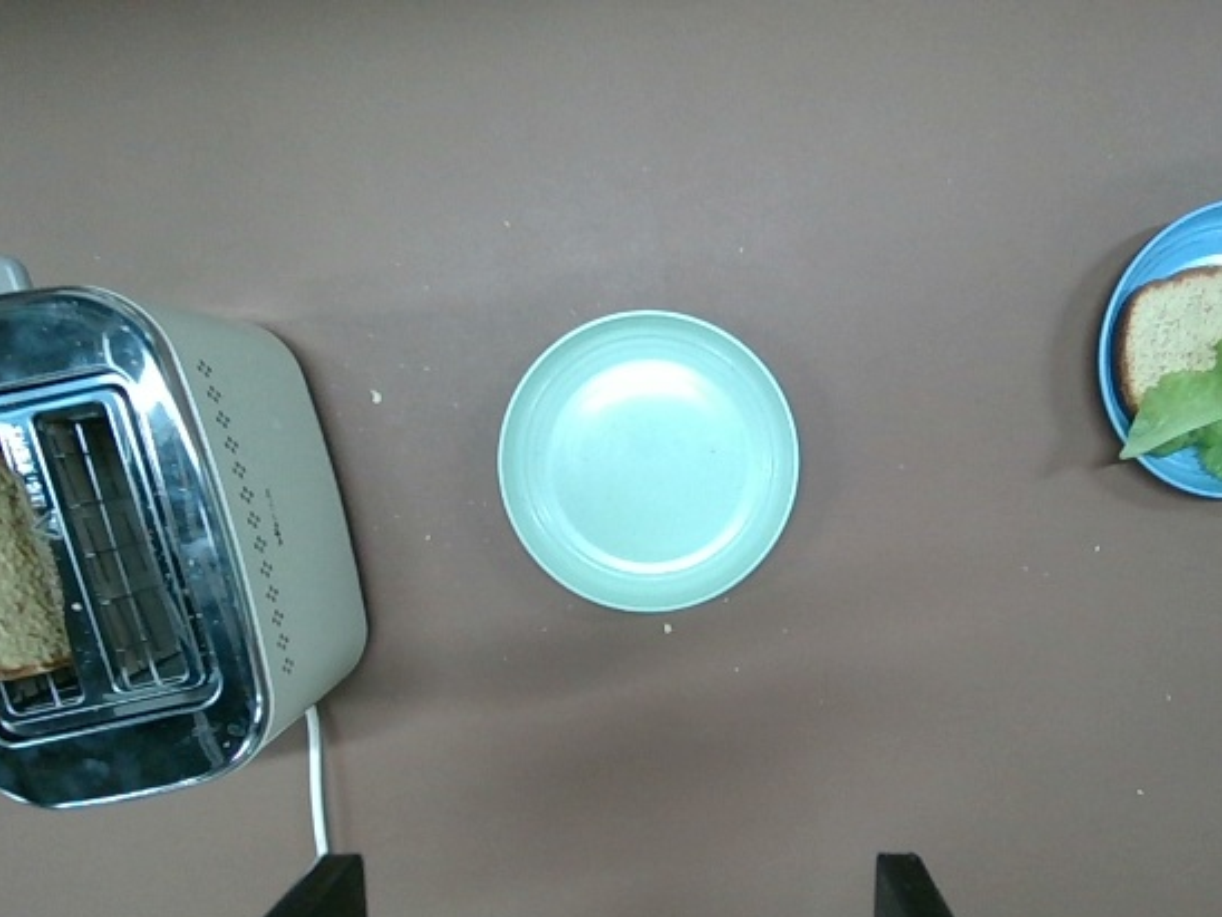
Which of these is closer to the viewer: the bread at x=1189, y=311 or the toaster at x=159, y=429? the toaster
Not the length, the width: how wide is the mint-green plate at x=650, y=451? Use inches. 7.8 inches
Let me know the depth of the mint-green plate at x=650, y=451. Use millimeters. 588 millimeters
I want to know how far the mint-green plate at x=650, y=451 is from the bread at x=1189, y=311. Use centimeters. 37.6 centimeters
